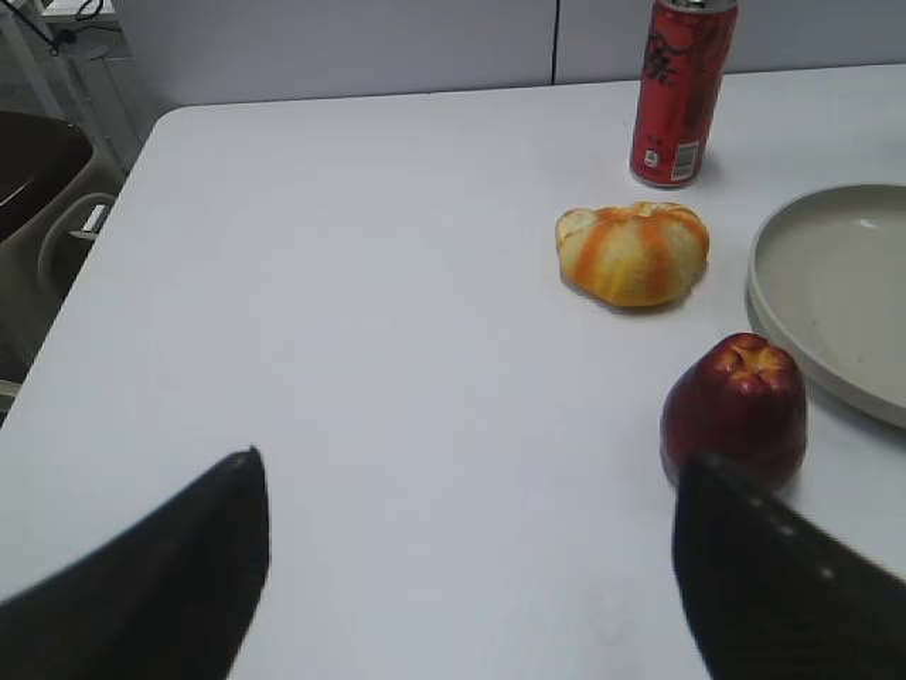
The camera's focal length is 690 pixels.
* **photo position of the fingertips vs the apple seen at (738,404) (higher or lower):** lower
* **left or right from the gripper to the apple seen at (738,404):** right
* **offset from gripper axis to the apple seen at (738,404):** right by 136 millimetres / down by 90 millimetres
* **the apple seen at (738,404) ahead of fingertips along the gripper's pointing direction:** 203 millimetres
